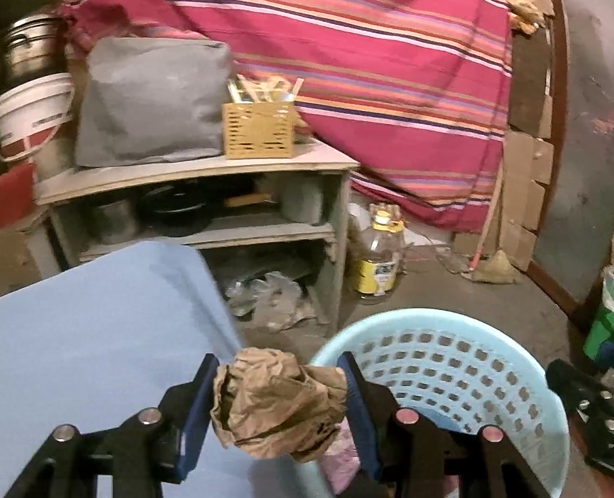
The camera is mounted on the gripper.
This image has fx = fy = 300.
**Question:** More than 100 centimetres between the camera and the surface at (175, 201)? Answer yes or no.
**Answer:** no

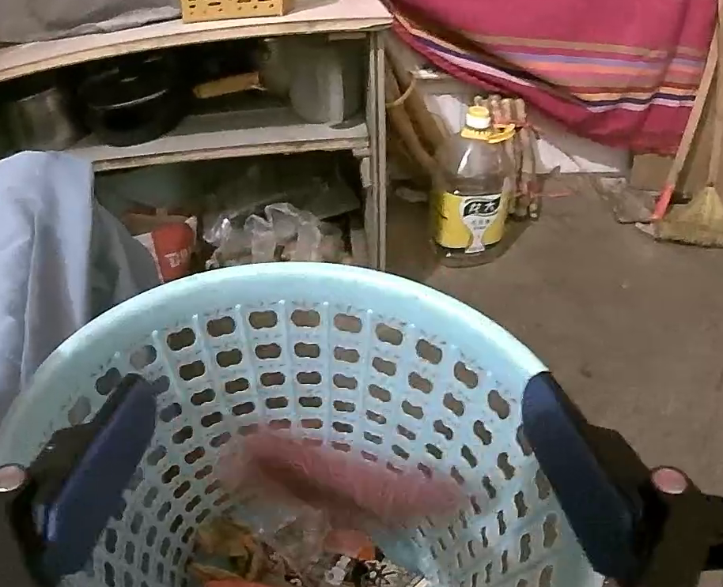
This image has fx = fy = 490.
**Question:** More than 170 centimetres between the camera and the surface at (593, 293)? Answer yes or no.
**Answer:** no

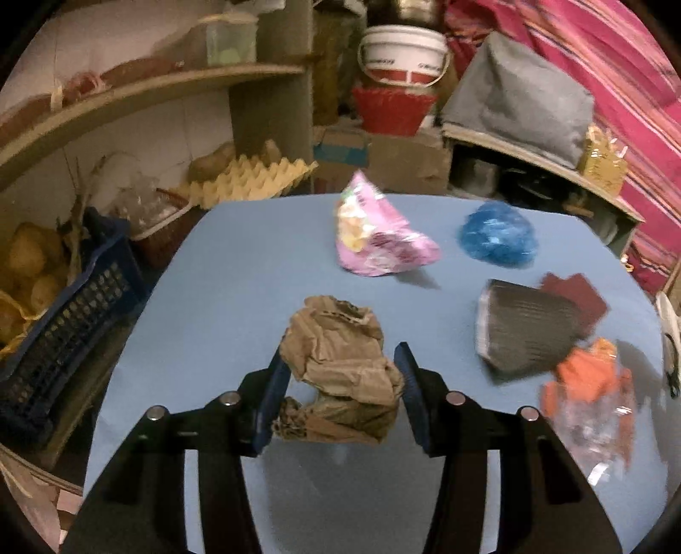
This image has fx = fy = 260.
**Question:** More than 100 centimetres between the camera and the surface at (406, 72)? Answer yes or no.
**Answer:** no

